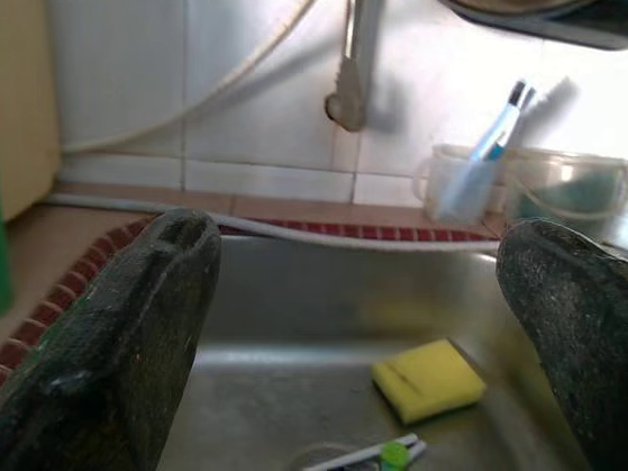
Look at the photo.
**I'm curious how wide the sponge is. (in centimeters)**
Close to 7 cm.

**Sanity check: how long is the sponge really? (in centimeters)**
My estimate is 10 cm.

